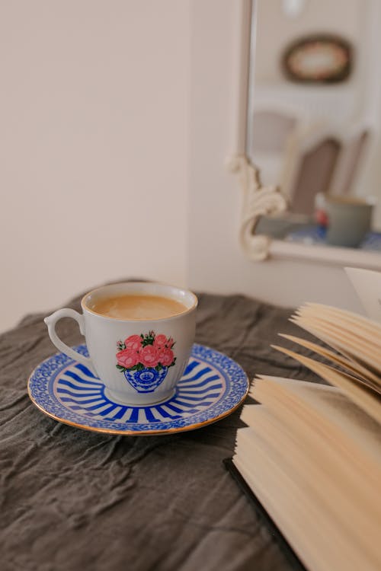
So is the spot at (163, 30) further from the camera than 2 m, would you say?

no

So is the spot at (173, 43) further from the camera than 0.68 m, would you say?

yes

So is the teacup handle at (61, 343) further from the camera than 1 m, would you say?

no

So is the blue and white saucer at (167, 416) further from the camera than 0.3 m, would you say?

yes

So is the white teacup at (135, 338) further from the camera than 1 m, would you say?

no

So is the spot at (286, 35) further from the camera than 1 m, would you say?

no

